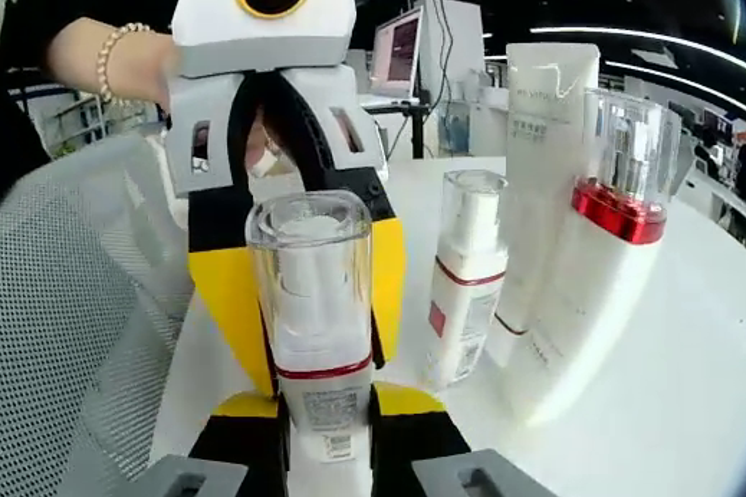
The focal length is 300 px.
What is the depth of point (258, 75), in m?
0.120
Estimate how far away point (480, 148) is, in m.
3.235
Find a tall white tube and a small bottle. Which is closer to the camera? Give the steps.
Tall white tube: pixel (546, 167), depth ~ 10.9 cm
Small bottle: pixel (312, 282), depth ~ 7.2 cm
Compare the depths: 7.2 < 10.9
Answer: small bottle
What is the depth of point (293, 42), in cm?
10.2
